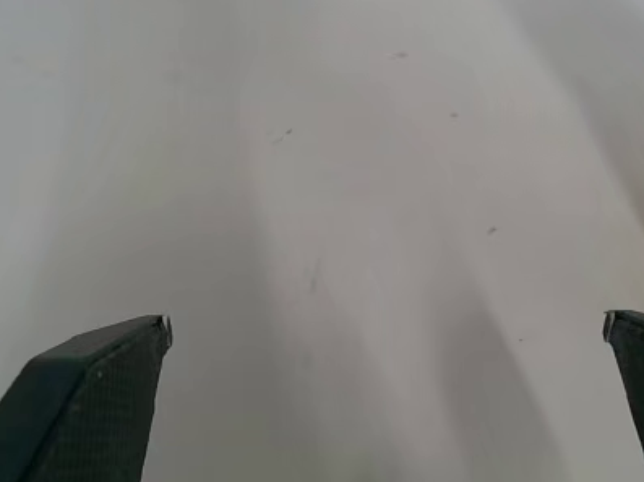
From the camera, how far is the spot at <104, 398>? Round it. approximately 8cm
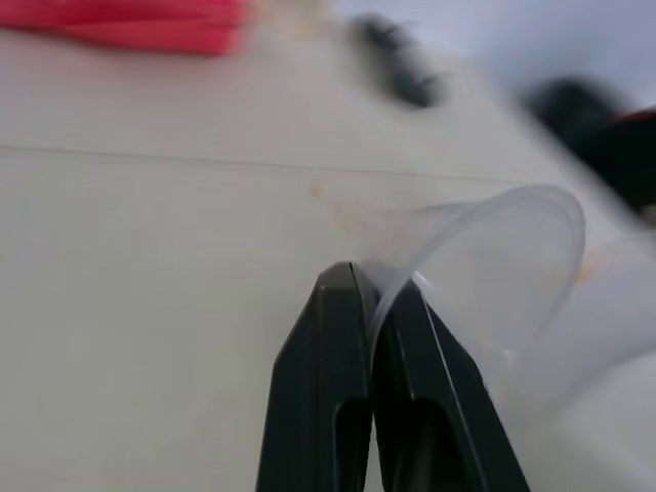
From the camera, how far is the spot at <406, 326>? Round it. approximately 7cm
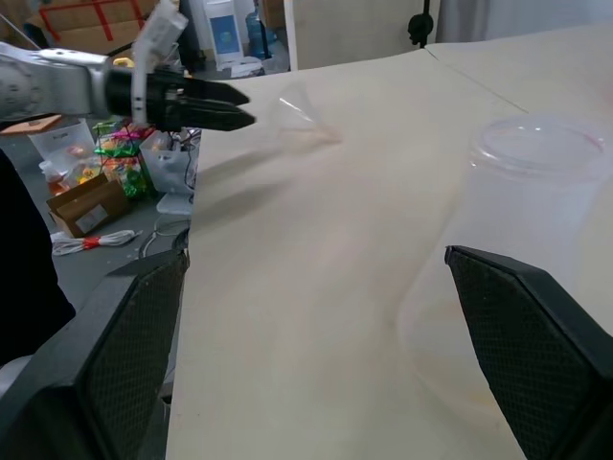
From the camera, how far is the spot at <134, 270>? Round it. approximately 8cm
